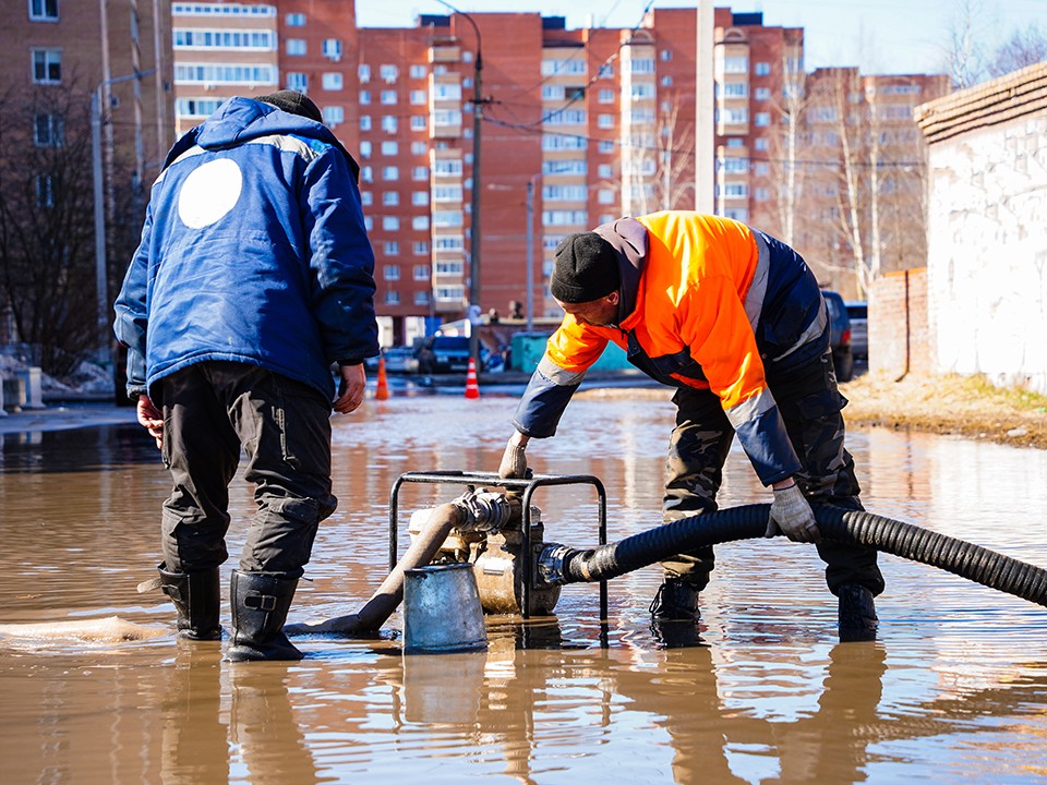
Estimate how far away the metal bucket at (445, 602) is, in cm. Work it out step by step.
Edge pixels: (445, 564), (445, 652)
Actual size ~ 28.3 cm
Size in pixels = 652 - 564 = 88 px
Focal length ~ 1510 px
Depth = focal length * actual size / size in pixels = 1510 * 28.3 / 88 = 485.6 cm
